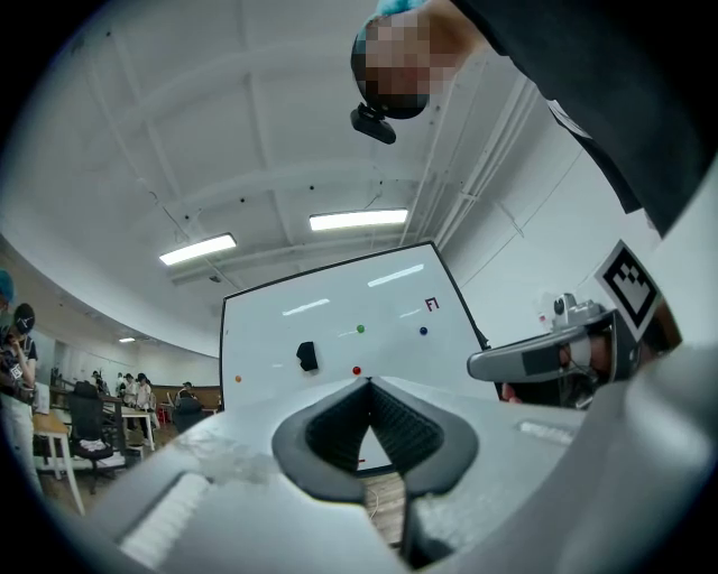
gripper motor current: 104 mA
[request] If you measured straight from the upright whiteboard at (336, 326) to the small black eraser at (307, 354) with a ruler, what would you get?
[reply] About 0.16 metres.
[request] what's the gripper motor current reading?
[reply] 104 mA
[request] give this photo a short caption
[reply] gripper facing a whiteboard in a workspace
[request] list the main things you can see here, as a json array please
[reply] ["whiteboard", "coloured round magnets", "black object on the whiteboard", "gripper jaws", "second gripper with a square marker", "person with blurred face", "ceiling lights", "office chair", "desks", "people in the background"]
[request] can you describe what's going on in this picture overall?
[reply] a fisheye view from a gripper looks toward a whiteboard with a few coloured dots and a black object on it, in a big white room with strip lights. someone wearing dark clothes leans in from the top with their face blurred out, and another gripper with a black and white marker is on the right. more people, desks and chairs are in the background on the left.
